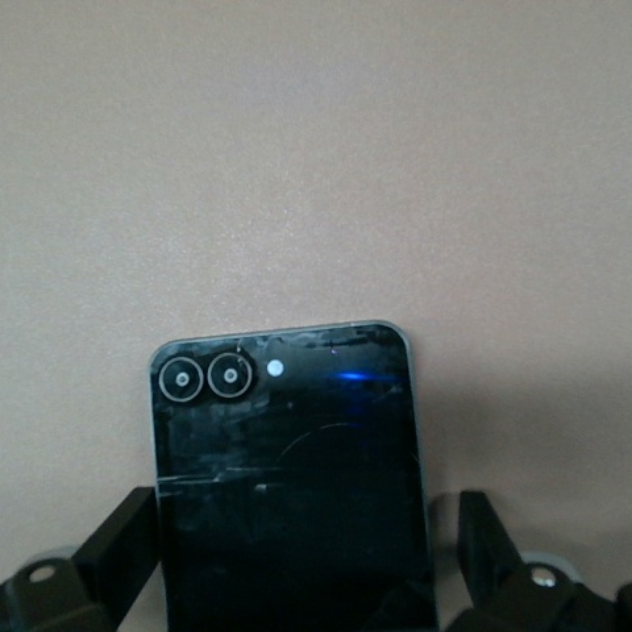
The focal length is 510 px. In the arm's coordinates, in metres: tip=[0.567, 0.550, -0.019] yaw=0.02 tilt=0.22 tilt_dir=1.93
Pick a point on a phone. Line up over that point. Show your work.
Phone: pixel (290, 483)
Where the gripper would land: (314, 503)
Gap right in the image: about -0.003 m
Gap up in the image: about 0.013 m
Image right, in the arm's axes = (cos(yaw), sin(yaw)) = (cos(0.02), sin(0.02)) = (1.000, 0.020)
Image up, in the arm's axes = (-sin(yaw), cos(yaw)) = (-0.020, 1.000)
Move = gap right * image right + gap up * image up = -0.003 * (1.000, 0.020) + 0.013 * (-0.020, 1.000) = (-0.003, 0.013) m
Goal = tip + move = (0.567, 0.550) + (-0.003, 0.013) = (0.564, 0.563) m
Length of the move = sqrt((-0.003)^2 + 0.013^2) = 0.013 m
Lined up before the move (within 0.02 m)? 0.013 < 0.02, so yes
